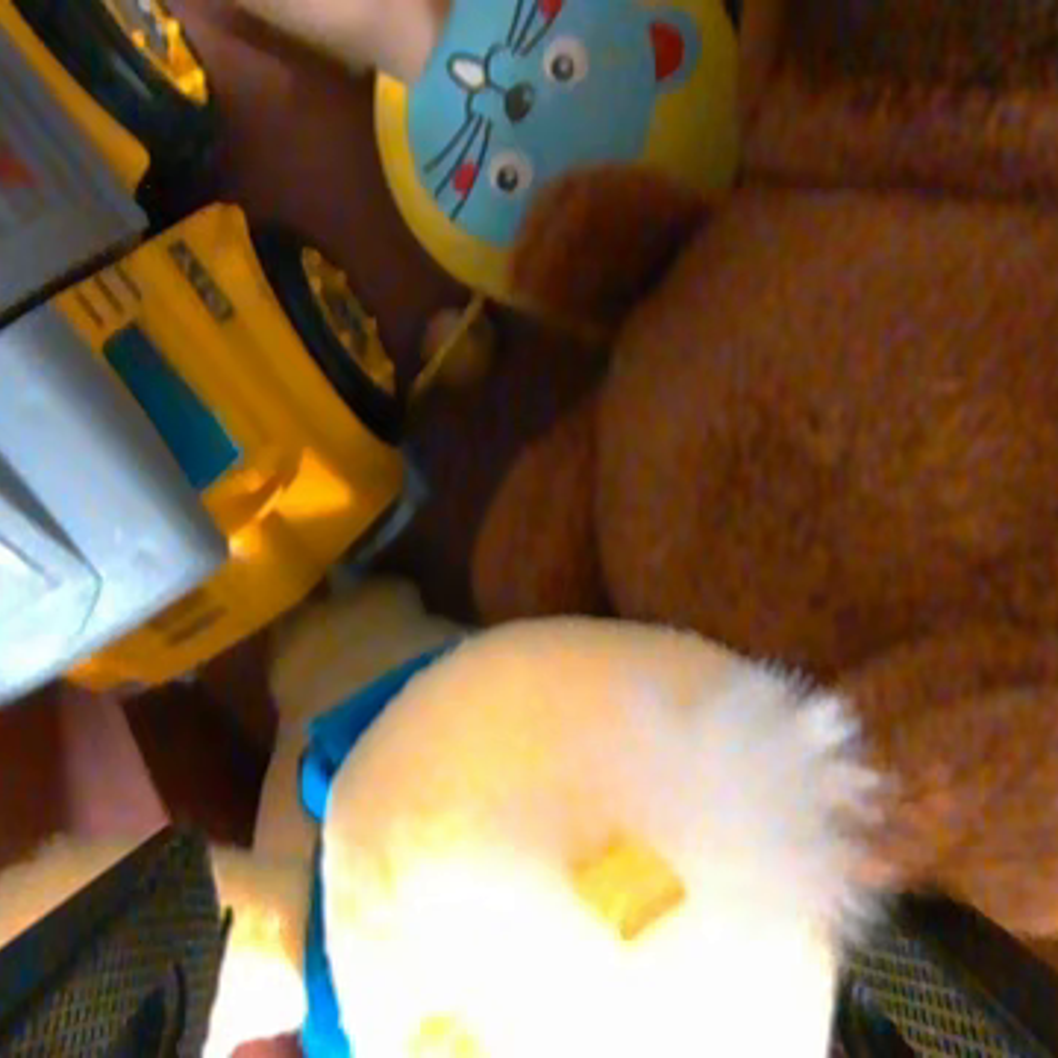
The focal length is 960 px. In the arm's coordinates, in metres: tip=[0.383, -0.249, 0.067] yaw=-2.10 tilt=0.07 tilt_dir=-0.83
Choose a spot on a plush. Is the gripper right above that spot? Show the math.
Plush: pixel (988, 454)
Where the gripper would land: (508, 867)
Gap right in the image ≈ 0.037 m
Gap up in the image ≈ 0.045 m
Image right, in the arm's axes = (cos(yaw), sin(yaw)) = (cos(-2.10), sin(-2.10)) = (-0.505, -0.863)
Image up, in the arm's axes = (-sin(yaw), cos(yaw)) = (0.863, -0.505)
Move = gap right * image right + gap up * image up = 0.037 * (-0.505, -0.863) + 0.045 * (0.863, -0.505) = (0.020, -0.055) m
New position = tip + move = (0.383, -0.249) + (0.020, -0.055) = (0.403, -0.304) m
Length of the move = sqrt(0.020^2 + (-0.055)^2) = 0.059 m
Lined up (within 0.02 m)? 0.059 >= 0.02, so no
